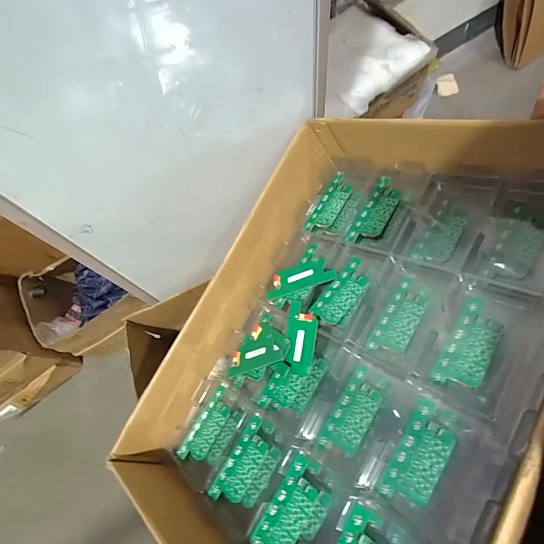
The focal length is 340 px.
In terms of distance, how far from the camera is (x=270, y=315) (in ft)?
2.135

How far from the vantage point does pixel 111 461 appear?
55.9 centimetres

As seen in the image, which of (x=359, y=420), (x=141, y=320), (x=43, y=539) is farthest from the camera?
(x=43, y=539)

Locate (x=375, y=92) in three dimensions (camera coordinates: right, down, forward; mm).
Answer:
(302, -524, 1005)

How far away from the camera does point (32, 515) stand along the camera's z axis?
1.155 metres

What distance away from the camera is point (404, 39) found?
0.982m

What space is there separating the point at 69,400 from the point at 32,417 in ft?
0.457

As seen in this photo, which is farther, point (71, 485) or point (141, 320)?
point (71, 485)

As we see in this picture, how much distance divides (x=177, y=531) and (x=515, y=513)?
40.4 cm

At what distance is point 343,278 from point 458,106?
1.491m

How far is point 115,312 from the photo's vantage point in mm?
1068

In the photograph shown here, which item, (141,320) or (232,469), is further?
(141,320)

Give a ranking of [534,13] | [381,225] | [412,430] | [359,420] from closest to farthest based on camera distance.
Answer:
[412,430], [359,420], [381,225], [534,13]

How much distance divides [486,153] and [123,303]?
3.244ft

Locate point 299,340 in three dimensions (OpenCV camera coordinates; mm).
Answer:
(44, 112, 560)

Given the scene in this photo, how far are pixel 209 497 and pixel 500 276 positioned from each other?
545 millimetres

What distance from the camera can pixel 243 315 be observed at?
2.227ft

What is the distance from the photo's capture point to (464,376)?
44.7cm

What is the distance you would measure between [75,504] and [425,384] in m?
1.287

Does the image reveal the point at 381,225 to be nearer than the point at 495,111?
Yes

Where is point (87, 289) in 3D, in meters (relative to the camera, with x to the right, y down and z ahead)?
(-0.597, 0.056, 1.116)

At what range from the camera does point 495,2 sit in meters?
1.564

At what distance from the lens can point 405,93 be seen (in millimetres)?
1146
